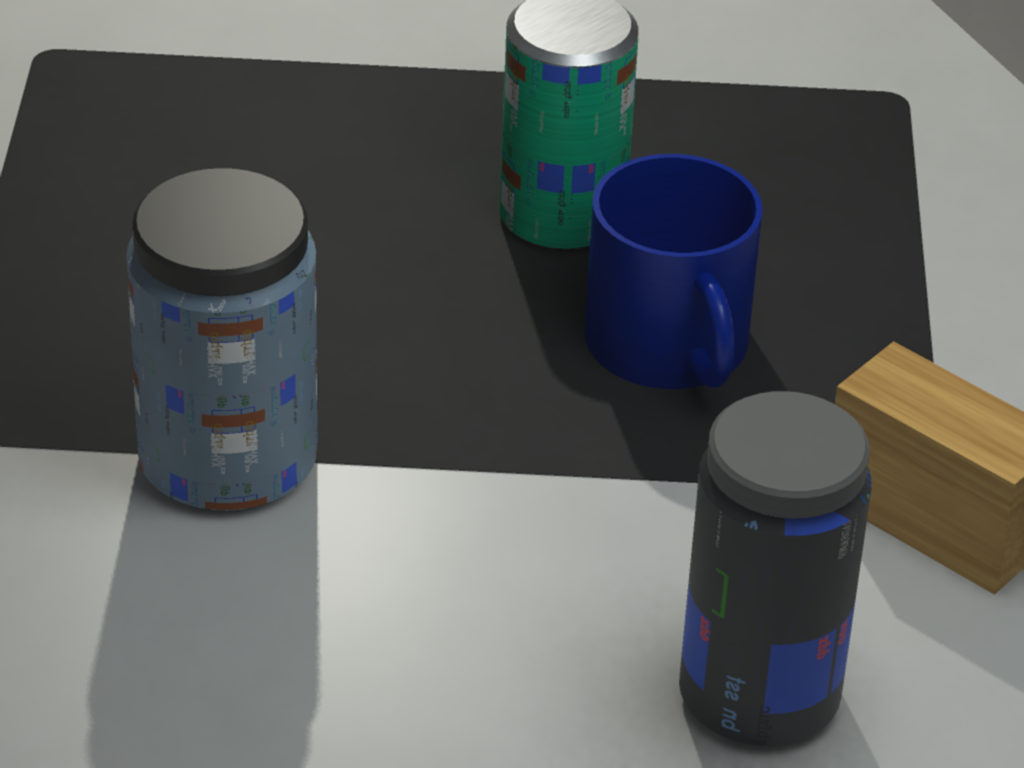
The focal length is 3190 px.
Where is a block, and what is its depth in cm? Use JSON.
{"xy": [942, 464], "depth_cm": 144.0}
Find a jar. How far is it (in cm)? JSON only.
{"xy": [774, 567], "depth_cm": 130.7}
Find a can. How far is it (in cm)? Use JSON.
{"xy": [564, 115], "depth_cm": 158.2}
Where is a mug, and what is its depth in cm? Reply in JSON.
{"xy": [672, 294], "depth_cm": 152.3}
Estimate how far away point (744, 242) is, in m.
1.521
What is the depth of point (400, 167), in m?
1.693
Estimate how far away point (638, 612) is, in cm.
144.3
